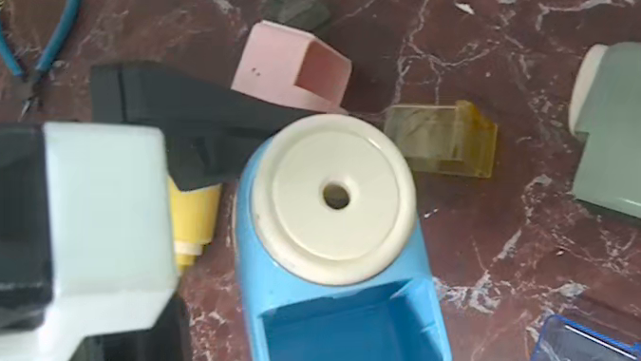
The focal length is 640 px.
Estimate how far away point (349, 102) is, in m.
0.454
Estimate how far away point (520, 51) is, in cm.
40.7
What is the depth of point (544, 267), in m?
0.385
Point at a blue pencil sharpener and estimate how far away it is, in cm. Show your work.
Position in the image: (332, 270)
Endpoints: (240, 284), (423, 243)
Size in the image = sqrt((423 - 240)**2 + (284 - 243)**2) = 188 px
Actual size ~ 5.6 cm
Distance from the camera = focal length * actual size / size in the image = 640 * 5.6 / 188 = 19.1 cm
